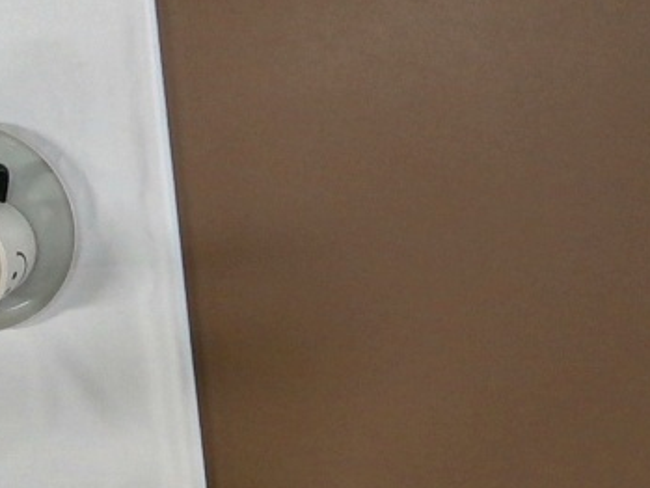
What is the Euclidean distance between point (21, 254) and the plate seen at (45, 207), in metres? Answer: 0.049
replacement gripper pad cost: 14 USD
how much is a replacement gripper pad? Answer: A replacement gripper pad costs 14 USD.
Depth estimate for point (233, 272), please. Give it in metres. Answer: 0.634
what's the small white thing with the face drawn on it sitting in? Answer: a round grey dish
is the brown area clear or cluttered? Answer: The brown area is clear, with nothing on it.
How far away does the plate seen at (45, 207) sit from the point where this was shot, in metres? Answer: 0.614
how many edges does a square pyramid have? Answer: 8 edges
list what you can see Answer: white surface, brown surface, round grey dish, white item with a drawn face
